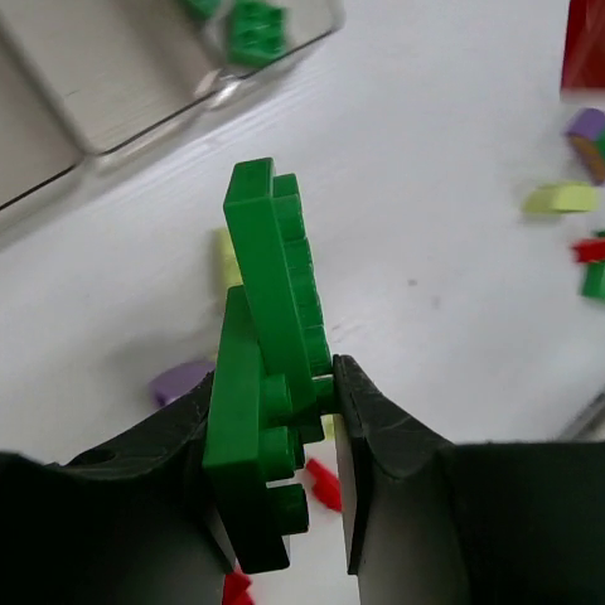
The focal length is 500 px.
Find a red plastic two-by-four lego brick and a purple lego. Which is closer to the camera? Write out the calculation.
Red plastic two-by-four lego brick: at (601, 248), depth ≈ 41.7 cm
Purple lego: at (184, 377), depth ≈ 28.5 cm
Compare the depths: 28.5 < 41.7
Closer to the camera: purple lego
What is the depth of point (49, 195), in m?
0.274
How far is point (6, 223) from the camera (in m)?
0.267
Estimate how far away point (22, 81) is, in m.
0.264
